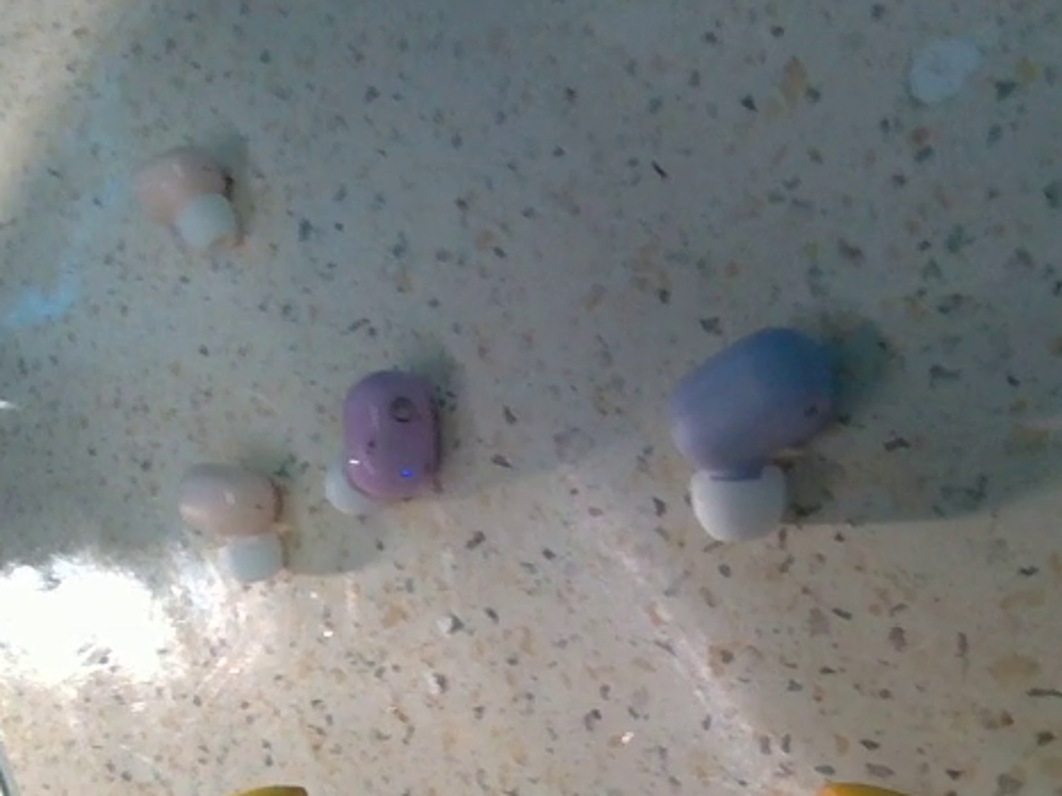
**Suppose the planner mirrors the frame horizontally. Which side, left or right, holds the lilac earbud located at column 755, row 400?**
Left.

**Nudge the lilac earbud located at column 755, row 400 a little leftward in the picture: are the purple earbud located at column 393, row 434 and the lilac earbud located at column 755, row 400 then further apart or closer together?**
Closer together.

**To crop this photo so the pink earbud located at column 231, row 500 is cut out but the purple earbud located at column 393, row 434 stays in, which side should be trimmed: left or right?**
Left.

**If a fog effect that thickens with distance were added to this image, which of the pink earbud located at column 231, row 500 or the lilac earbud located at column 755, row 400 would look more washed out?**
The pink earbud.

